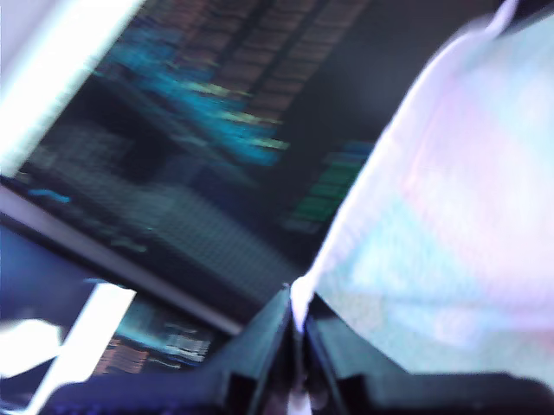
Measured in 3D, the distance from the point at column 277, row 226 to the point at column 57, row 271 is 192mm.
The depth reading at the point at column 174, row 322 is 381mm.
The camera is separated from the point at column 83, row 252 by 339mm.
